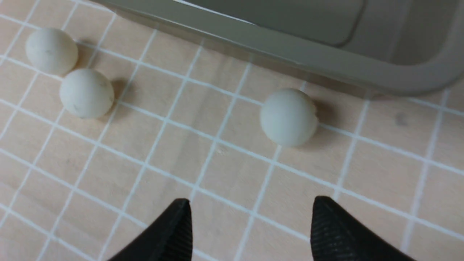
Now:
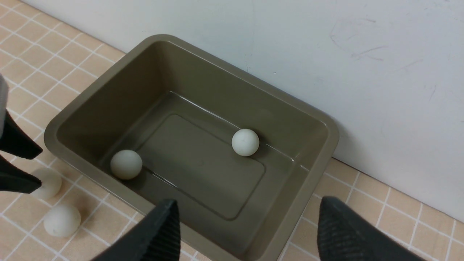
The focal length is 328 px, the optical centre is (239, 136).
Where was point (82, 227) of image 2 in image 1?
[120, 102]
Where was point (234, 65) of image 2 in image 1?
out of view
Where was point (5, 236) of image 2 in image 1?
[28, 133]
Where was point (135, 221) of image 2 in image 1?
[192, 80]
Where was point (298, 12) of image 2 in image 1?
out of view
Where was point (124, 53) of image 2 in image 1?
out of view
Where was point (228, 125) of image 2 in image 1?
out of view
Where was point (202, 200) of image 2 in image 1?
[287, 27]
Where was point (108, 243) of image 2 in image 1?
[160, 117]
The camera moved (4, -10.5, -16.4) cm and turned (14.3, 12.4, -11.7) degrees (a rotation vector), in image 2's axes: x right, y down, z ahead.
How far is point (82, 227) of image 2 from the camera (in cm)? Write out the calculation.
In image 1: (120, 102)
Lens distortion: small
With the camera's turn undone = (120, 102) rotated by (-14.3, -12.4, 11.7) degrees = (34, 151)
Parallax in y = 151 − 227 = -76 px
Pixels from centre = 151 − 136 = 15 px
Depth = (focal length × move down − pixels from centre × move ahead) / parallax = (328 × (-10.5) − 15 × (-16.4)) / (-76) = (-3444 − (-246)) / (-76) = -3198 / (-76) = 42.1 cm
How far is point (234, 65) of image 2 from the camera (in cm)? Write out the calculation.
In image 1: out of view, so can't triangulate
Depth by eye ≈ 47.6 cm
